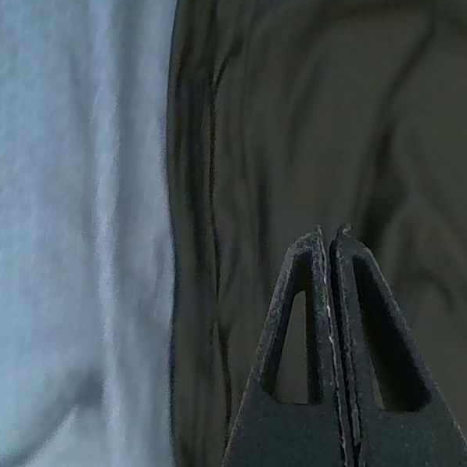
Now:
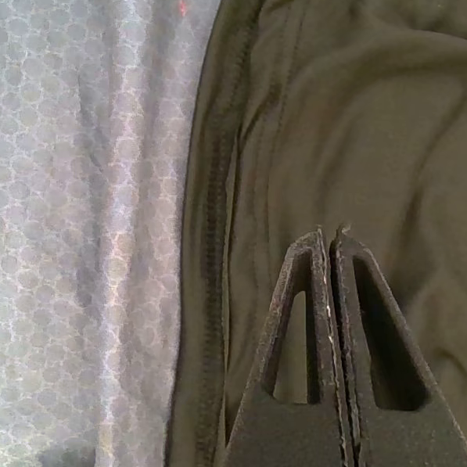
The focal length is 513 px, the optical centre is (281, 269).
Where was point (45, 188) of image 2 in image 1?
[47, 146]
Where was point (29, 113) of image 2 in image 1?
[28, 82]
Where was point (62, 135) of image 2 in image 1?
[58, 99]
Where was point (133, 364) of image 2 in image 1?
[128, 285]
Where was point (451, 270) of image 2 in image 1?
[427, 197]
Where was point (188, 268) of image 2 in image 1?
[176, 208]
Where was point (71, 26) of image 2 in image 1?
[56, 3]
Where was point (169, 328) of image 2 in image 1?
[163, 261]
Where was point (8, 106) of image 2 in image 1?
[11, 79]
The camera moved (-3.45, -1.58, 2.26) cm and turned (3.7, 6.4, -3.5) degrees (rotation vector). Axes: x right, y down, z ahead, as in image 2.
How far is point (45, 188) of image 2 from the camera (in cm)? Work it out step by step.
Match in image 1: (47, 146)
Lens distortion: small
Without the rotation = (47, 146) rotated by (-3.7, -6.4, 3.5) degrees = (-15, 158)
Shift in x = -15 - 45 = -60 px
Pixels from centre = -15 - 281 = -296 px
Depth = (focal length × move right - pixels from centre × move ahead) / shift = (513 × (-3.45) - (-296) × 2.26) / (-60) = (-1769.85 - (-668.96)) / (-60) = -1100.89 / (-60) = 18.3 cm
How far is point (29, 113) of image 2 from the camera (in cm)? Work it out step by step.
Match in image 1: (28, 82)
Lens distortion: small
Without the rotation = (28, 82) rotated by (-3.7, -6.4, 3.5) degrees = (-29, 91)
Shift in x = -29 - 29 = -58 px
Pixels from centre = -29 - 281 = -310 px
Depth = (focal length × move right - pixels from centre × move ahead) / shift = (513 × (-3.45) - (-310) × 2.26) / (-58) = (-1769.85 - (-700.6)) / (-58) = -1069.25 / (-58) = 18.4 cm
